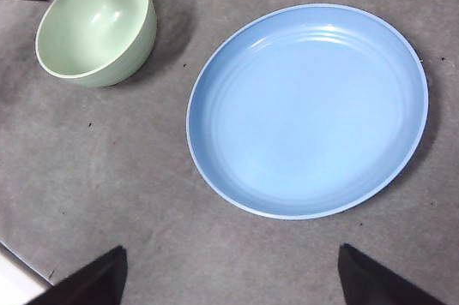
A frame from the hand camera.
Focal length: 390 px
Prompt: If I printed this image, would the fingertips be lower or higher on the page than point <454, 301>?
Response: higher

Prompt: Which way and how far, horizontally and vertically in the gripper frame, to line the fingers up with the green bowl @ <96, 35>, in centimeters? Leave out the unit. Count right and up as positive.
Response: -16.0, 4.9

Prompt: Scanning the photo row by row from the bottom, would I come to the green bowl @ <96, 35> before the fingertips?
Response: no

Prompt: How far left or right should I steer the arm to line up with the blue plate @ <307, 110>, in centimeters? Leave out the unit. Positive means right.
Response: 6.7

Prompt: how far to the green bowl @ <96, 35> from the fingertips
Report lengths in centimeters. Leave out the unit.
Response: 41.6

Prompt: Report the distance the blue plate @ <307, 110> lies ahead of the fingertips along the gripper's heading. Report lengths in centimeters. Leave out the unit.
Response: 23.4

